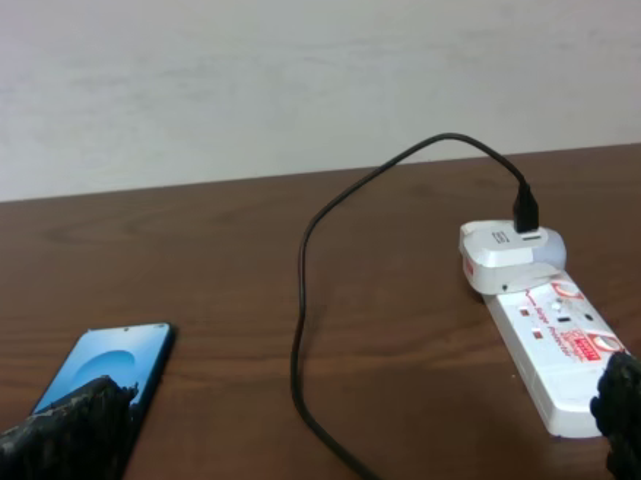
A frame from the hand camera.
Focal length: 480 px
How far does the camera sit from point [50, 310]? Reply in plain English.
Point [50, 310] lies at roughly 42.5 cm from the camera.
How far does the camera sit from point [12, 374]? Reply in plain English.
Point [12, 374] lies at roughly 36.2 cm from the camera.
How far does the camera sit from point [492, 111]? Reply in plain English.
Point [492, 111] lies at roughly 57.2 cm from the camera.
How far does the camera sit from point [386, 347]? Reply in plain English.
Point [386, 347] lies at roughly 33.8 cm from the camera.
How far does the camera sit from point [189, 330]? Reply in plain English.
Point [189, 330] lies at roughly 38.0 cm from the camera.
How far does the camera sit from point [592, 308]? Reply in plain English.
Point [592, 308] lies at roughly 31.3 cm from the camera.
